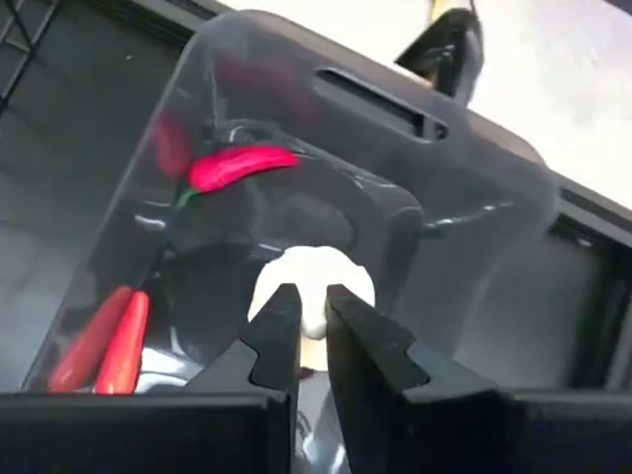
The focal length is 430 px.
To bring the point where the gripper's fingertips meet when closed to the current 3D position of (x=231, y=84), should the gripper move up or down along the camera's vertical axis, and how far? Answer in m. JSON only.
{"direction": "up", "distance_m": 0.081}

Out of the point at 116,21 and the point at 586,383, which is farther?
the point at 586,383

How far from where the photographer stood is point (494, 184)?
0.184 meters

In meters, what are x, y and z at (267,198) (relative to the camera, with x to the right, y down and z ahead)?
(-0.025, -0.020, 0.221)

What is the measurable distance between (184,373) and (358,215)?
0.392 ft

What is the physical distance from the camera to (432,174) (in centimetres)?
20.5

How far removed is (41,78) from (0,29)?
0.103 feet

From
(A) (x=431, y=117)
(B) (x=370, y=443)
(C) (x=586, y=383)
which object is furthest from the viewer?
(C) (x=586, y=383)

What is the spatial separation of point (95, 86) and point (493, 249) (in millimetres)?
207

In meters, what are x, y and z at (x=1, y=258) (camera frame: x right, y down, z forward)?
(-0.150, 0.010, 0.192)

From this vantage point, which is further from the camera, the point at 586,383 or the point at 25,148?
the point at 586,383

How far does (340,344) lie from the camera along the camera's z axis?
3.38 inches

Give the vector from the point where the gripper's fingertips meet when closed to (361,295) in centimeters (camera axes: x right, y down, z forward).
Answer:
(1.0, -0.3, 0.4)

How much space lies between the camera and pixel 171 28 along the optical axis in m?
0.210

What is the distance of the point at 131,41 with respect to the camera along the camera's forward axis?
213 millimetres

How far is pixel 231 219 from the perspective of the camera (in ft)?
0.709

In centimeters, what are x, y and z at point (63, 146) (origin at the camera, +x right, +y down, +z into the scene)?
(-12.5, -4.5, 20.2)

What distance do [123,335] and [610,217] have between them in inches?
10.58

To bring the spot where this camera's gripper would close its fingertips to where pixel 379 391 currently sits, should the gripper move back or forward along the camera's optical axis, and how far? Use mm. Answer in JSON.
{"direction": "back", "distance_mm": 44}

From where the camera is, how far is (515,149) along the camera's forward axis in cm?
16.9

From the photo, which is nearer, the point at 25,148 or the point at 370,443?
the point at 370,443

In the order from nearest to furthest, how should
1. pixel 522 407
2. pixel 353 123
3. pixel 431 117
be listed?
pixel 522 407
pixel 431 117
pixel 353 123

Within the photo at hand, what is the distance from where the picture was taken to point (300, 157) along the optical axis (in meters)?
0.227

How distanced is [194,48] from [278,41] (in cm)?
3.2

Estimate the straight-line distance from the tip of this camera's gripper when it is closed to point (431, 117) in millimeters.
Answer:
98

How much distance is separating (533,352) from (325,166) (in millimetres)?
156

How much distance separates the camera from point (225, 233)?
21.5cm
